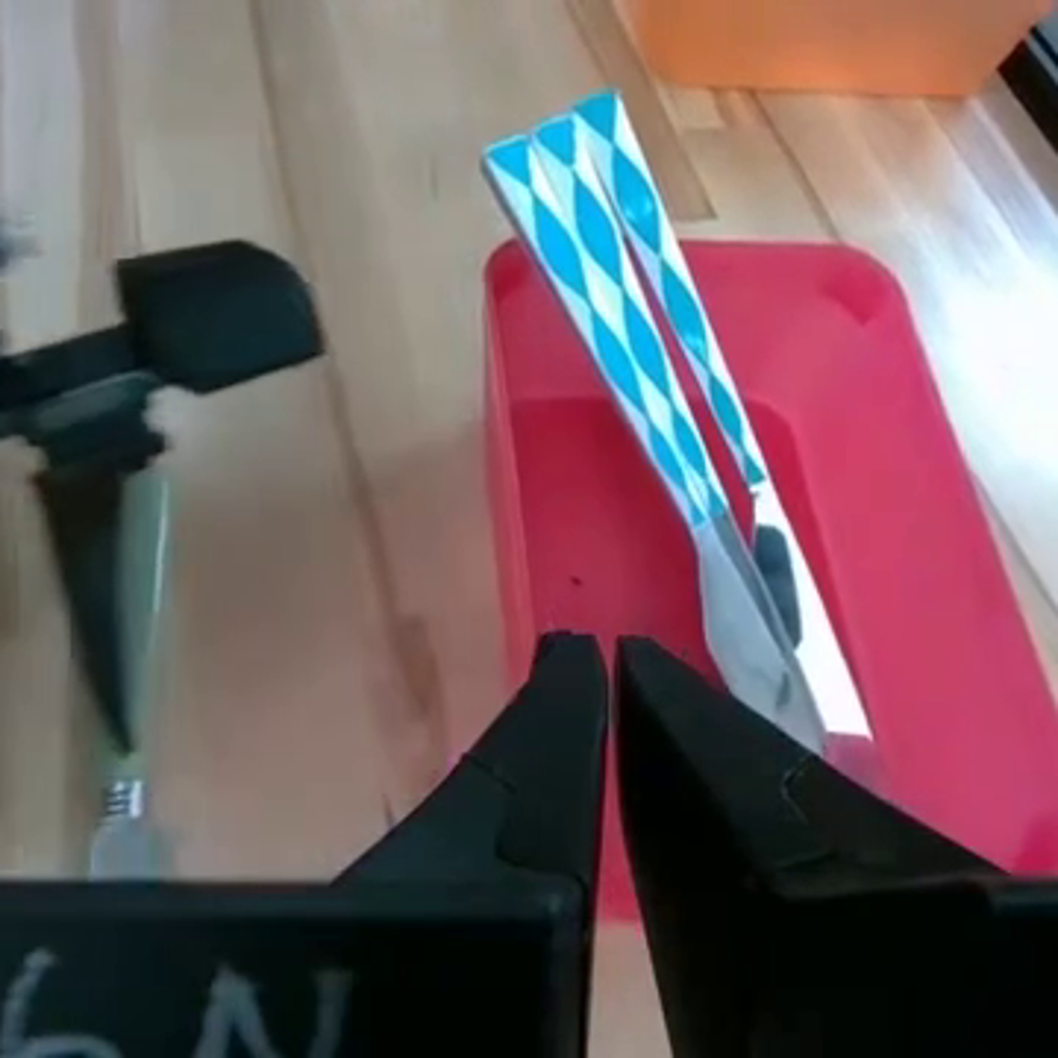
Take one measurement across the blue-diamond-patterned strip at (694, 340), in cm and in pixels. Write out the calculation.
Physical size ≈ 11.9 cm
Edges: (591, 97), (757, 486)
Apparent size = sqrt((757 - 591)^2 + (486 - 97)^2) = 423 px
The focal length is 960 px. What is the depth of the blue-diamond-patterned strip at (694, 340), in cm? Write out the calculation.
Depth = focal length * physical size / apparent size = 960 * 11.9 / 423 = 27.0 cm
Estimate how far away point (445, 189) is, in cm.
36.9
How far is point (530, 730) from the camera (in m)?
0.080
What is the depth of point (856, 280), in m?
0.294
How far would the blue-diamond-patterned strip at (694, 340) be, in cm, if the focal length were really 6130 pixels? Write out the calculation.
Depth = focal length * physical size / apparent size = 6130 * 11.9 / 423 = 172.5 cm
